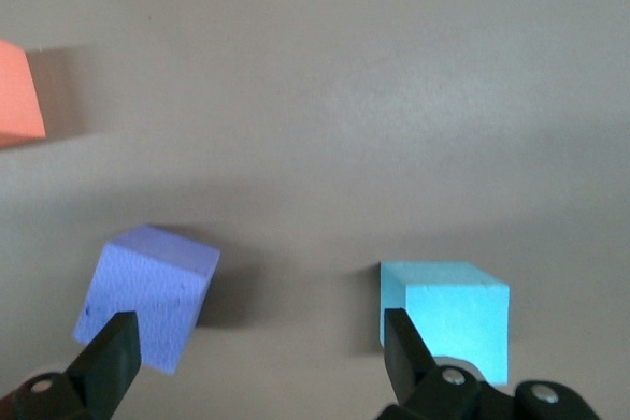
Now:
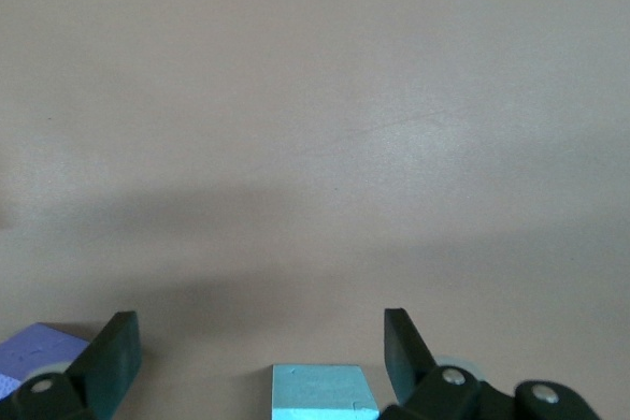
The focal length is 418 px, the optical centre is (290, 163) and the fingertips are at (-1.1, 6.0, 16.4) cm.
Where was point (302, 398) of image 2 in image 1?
[429, 279]
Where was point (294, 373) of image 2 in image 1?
[405, 266]
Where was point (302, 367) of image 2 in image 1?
[411, 263]
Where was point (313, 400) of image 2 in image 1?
[440, 279]
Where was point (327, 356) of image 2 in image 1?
[434, 251]
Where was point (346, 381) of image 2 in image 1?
[462, 270]
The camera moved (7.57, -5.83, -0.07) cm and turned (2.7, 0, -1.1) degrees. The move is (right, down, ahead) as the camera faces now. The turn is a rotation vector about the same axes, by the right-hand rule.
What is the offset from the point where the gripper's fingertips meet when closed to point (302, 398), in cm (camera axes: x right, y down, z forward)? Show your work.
Same point in image 1: (429, 279)
Lens distortion: small
Without the rotation = (429, 279) rotated by (-2.7, 0, 1.1) degrees = (429, 303)
Disparity in x = 429 - 302 = 127 px
Pixels from centre = 429 - 290 = 139 px
Depth = (focal length * move right - pixels from centre * move ahead) / disparity = (418 * 7.57 - 139 * (-0.07)) / 127 = (3164.26 - (-9.73)) / 127 = 3173.99 / 127 = 25.0 cm
Right of the camera = (x - centre x) * depth / focal length = (302 - 290) * 25.0 / 418 = 0.7 cm
Down from the camera = (y - centre y) * depth / focal length = (398 - 163) * 25.0 / 418 = 14.1 cm
Offset = (right, down, depth) - fingertips = (0.7, 14.1, 25.0) - (-1.1, 6.0, 16.4) = (1.8, 8.1, 8.6) cm
Between the fingers? no
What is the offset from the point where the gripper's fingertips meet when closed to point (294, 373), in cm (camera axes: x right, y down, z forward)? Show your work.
Same point in image 1: (405, 266)
Lens distortion: small
Without the rotation = (405, 266) rotated by (-2.7, 0, 1.1) degrees = (404, 289)
Disparity in x = 404 - 294 = 110 px
Pixels from centre = 404 - 290 = 114 px
Depth = (focal length * move right - pixels from centre * move ahead) / disparity = (418 * 7.57 - 114 * (-0.07)) / 110 = (3164.26 - (-7.98)) / 110 = 3172.24 / 110 = 28.8 cm
Right of the camera ~ 0.2 cm
Down from the camera ~ 14.6 cm
Offset = (right, down, depth) - fingertips = (0.2, 14.6, 28.8) - (-1.1, 6.0, 16.4) = (1.3, 8.6, 12.4) cm
Between the fingers? no
